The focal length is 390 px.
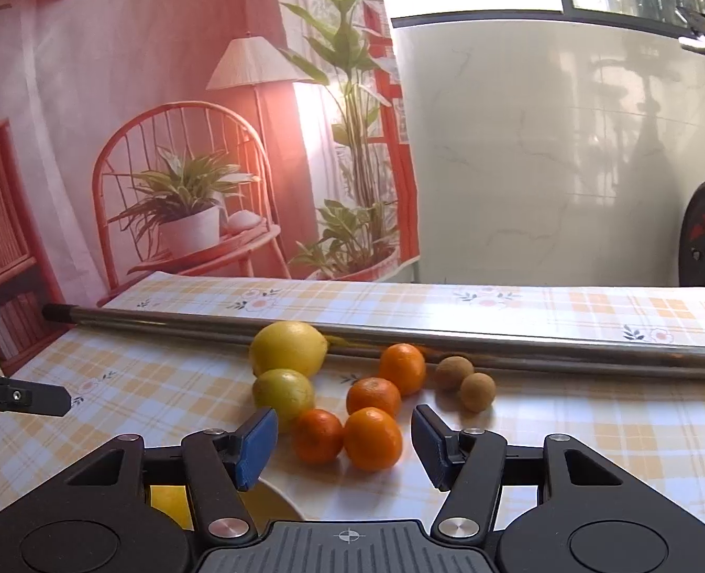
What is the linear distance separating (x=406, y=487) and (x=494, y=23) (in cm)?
134.6

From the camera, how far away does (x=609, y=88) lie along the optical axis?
96.5 cm

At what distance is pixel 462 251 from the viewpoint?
4.508 ft

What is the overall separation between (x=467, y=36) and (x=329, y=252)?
33.88 inches

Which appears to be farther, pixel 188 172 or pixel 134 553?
pixel 188 172

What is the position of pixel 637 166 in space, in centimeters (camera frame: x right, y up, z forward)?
(96.7, 43.5, 102.9)

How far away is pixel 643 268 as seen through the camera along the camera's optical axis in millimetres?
1146

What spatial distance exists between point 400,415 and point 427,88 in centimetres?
120.3

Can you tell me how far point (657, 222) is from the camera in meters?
1.066

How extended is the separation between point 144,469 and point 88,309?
54.5 cm

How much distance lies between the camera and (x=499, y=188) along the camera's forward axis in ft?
4.076

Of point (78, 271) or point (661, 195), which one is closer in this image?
point (78, 271)

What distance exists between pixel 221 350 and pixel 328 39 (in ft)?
2.890

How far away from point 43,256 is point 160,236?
0.261 metres

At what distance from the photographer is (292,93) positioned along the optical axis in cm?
86.8

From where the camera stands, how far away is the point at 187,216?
0.783 m

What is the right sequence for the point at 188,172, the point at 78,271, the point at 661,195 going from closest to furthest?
the point at 78,271
the point at 188,172
the point at 661,195

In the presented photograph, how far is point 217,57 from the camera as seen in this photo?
722 millimetres

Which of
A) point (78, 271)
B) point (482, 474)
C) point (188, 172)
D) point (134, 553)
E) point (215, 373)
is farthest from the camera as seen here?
point (188, 172)

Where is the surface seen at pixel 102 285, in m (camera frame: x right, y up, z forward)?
(-0.516, 0.013, 0.693)

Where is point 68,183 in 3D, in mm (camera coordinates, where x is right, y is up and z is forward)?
(-546, 216, 595)

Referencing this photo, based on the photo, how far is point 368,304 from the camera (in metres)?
0.436

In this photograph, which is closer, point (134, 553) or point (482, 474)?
point (134, 553)
